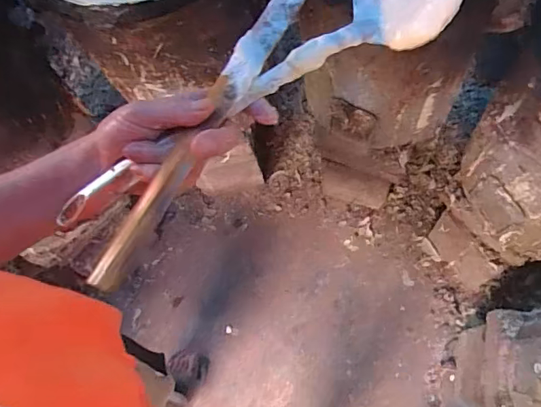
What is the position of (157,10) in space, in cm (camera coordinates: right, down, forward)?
(-16.9, -29.1, 71.0)

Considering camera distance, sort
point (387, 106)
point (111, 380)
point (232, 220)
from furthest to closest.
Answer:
point (232, 220) → point (387, 106) → point (111, 380)

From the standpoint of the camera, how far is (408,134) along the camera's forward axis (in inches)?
39.58

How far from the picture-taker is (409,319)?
129.6cm

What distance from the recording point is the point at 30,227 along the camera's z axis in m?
0.382

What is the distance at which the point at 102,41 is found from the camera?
78.7 cm

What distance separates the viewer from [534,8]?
0.718m

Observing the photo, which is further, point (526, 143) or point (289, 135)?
point (289, 135)

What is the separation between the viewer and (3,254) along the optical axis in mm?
389

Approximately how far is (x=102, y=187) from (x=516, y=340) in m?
0.896

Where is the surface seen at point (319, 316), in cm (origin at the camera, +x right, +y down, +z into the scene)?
(14.1, 31.1, 132.2)

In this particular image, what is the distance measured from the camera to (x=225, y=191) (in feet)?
4.693

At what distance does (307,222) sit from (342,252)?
13.5 centimetres

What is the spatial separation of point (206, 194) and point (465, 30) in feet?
3.008

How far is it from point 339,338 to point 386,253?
0.897ft

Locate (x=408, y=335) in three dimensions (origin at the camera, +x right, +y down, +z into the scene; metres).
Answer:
(0.379, 0.359, 1.283)

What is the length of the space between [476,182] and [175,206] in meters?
0.897

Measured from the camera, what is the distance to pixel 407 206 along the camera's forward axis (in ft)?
4.523

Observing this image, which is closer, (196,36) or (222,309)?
(196,36)

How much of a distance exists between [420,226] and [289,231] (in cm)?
38.5

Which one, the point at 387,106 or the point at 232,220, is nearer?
the point at 387,106

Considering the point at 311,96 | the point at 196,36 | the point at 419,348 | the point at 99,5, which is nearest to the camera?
the point at 99,5

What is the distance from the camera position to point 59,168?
0.367 m
